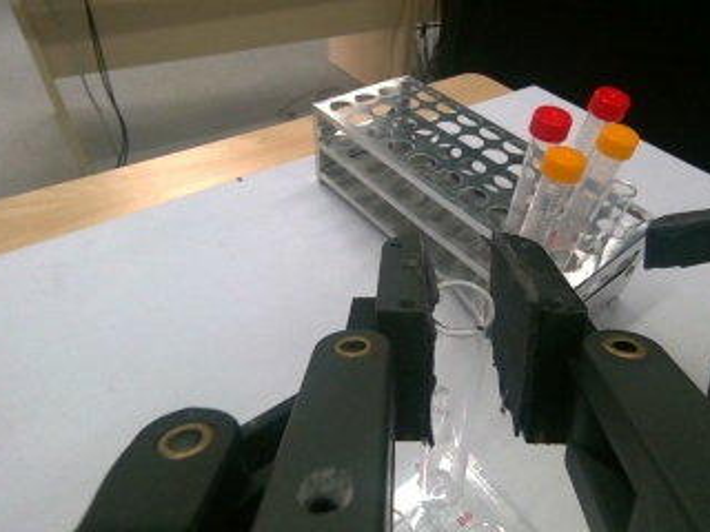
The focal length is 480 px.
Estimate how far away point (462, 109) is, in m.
0.38
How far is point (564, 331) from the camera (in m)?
0.08
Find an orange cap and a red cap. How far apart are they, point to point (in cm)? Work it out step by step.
Orange cap: pixel (562, 162), depth ≈ 23.6 cm
Red cap: pixel (551, 125), depth ≈ 24.9 cm
Difference in the image plane ≈ 2.3 cm
Depth difference = 24.9 - 23.6 = 1.3 cm
Distance = sqrt(difference in the image plane^2 + depth difference^2) = sqrt(2.3^2 + 1.3^2) = 2.6 cm
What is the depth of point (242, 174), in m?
0.46
